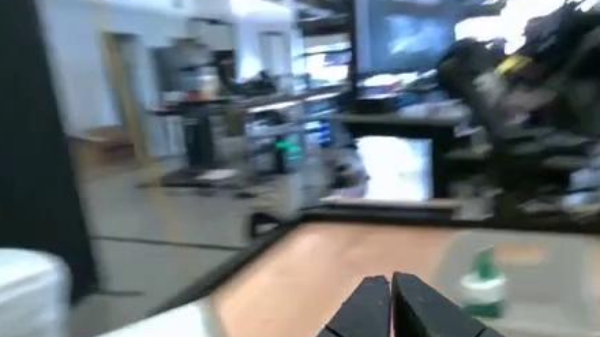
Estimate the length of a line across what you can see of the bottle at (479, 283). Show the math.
Physical size ≈ 3.4 cm
Edge pixels: (461, 283), (505, 283)
Apparent size = 505 − 461 = 44 px
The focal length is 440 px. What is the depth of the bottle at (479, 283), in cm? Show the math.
Distance = focal length × physical size ÷ apparent size = 440 × 3.4 ÷ 44 = 34.0 cm
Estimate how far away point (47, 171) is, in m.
2.07
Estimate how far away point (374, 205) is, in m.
0.84
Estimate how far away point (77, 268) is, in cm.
225.2
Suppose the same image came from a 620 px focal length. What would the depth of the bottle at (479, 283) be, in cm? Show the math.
Distance = focal length × physical size ÷ apparent size = 620 × 3.4 ÷ 44 = 47.9 cm
